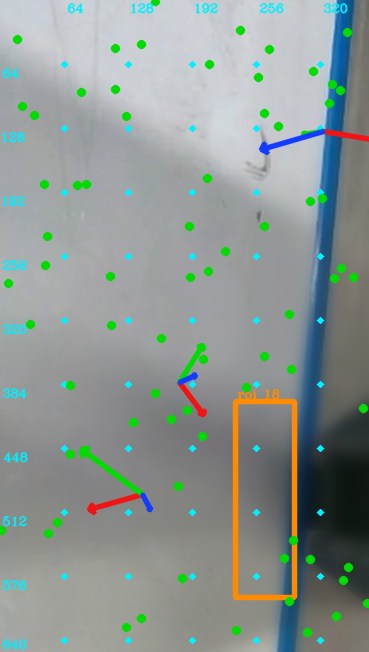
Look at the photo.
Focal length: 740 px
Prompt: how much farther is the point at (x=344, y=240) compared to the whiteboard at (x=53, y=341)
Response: 0.076 metres.

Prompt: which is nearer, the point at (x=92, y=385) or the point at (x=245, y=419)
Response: The point at (x=92, y=385).

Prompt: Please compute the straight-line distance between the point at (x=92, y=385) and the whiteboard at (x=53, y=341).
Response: 0.009 metres.

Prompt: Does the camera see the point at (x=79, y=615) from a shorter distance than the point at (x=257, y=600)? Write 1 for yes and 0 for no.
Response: 1

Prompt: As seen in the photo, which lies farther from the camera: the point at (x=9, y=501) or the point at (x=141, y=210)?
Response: The point at (x=141, y=210).

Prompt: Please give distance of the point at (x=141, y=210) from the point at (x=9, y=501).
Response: 0.046 metres.

